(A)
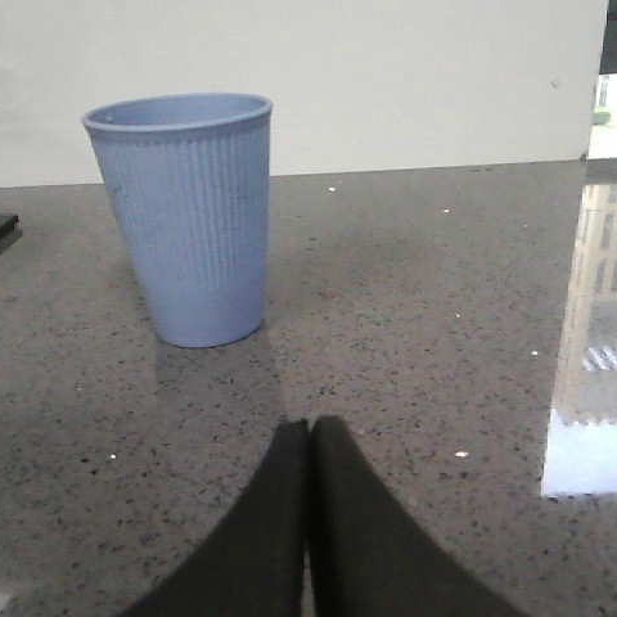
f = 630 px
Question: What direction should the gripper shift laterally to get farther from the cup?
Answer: right

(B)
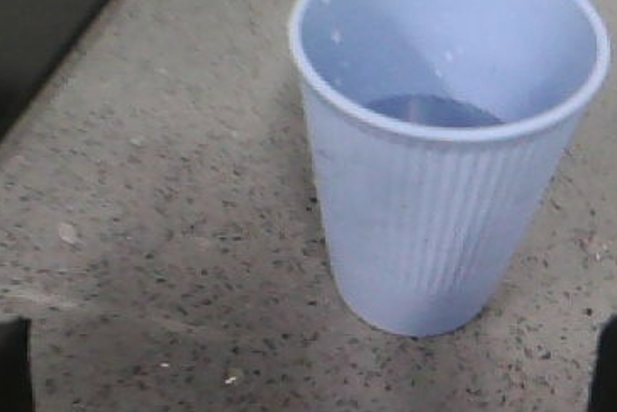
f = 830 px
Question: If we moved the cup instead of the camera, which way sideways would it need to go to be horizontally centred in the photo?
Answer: left

